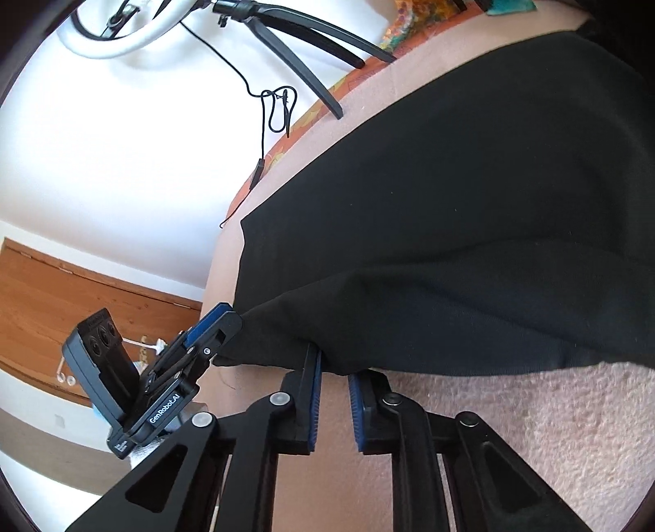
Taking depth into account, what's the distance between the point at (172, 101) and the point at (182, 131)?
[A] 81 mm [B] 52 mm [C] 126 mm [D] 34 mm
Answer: A
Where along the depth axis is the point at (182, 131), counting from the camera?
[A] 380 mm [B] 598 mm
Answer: A
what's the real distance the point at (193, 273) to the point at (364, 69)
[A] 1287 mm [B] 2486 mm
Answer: A
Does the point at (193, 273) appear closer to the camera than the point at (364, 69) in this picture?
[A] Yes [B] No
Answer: B
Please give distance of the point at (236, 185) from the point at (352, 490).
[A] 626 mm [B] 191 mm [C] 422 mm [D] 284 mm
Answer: A
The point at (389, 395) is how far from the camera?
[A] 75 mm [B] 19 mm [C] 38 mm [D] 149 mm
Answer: A
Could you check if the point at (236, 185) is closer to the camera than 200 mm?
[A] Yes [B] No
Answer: B
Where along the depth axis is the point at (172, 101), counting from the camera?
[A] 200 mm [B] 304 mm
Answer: B
